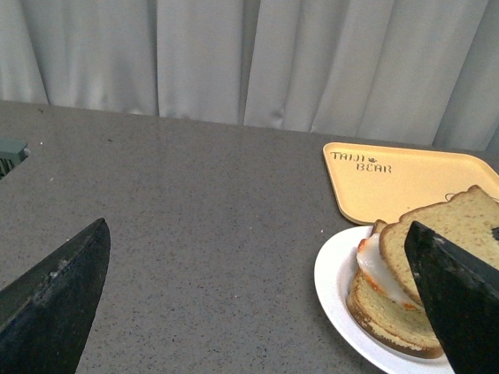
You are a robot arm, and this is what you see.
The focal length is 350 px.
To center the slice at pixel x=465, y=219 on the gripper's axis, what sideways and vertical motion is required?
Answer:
225 millimetres to the right / 147 millimetres down
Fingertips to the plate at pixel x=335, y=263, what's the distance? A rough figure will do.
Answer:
~353 millimetres
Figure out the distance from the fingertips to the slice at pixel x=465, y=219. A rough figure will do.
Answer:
~328 millimetres
